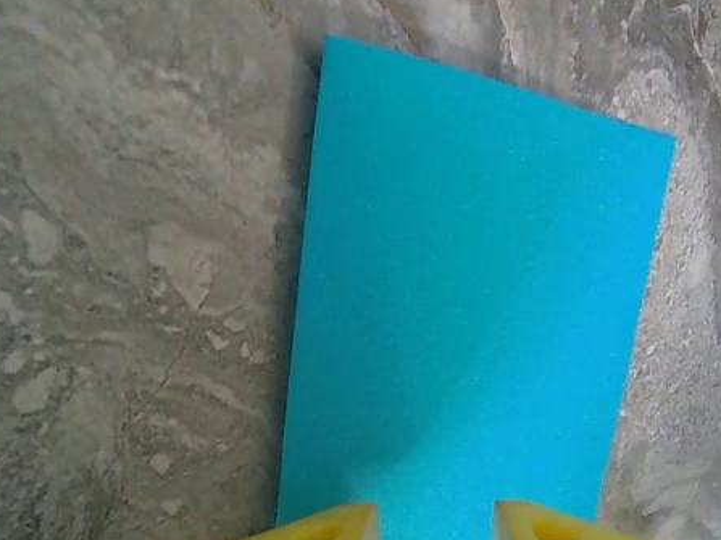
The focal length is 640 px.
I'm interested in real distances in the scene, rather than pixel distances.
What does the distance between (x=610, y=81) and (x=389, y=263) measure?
6.2 cm

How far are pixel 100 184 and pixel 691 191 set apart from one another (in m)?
0.134

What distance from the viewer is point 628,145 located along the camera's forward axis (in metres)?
0.114

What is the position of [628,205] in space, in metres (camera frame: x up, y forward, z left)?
(0.012, 0.118, -0.052)

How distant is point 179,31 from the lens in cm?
7.3

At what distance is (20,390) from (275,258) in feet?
0.108

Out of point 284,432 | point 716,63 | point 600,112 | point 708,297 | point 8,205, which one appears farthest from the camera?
point 708,297

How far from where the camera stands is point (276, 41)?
8.0 centimetres

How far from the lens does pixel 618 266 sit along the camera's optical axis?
121 millimetres

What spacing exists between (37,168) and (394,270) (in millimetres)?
48

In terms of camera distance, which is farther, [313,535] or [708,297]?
[708,297]

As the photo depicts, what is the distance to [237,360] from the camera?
86 millimetres

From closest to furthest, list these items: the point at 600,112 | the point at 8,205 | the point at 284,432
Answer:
1. the point at 8,205
2. the point at 284,432
3. the point at 600,112

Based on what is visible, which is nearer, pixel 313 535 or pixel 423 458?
pixel 313 535

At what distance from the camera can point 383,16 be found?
8.8cm

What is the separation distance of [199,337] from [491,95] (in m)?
0.056

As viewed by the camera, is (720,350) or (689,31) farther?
(720,350)

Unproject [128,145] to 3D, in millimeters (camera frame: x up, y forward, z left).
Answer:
(13, 72, 25)

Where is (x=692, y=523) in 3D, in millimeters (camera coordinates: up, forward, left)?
(-87, 202, -114)

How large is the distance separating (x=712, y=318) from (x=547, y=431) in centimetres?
8.4

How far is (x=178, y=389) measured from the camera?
0.082 m

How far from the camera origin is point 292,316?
0.294ft

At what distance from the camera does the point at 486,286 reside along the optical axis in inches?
4.20
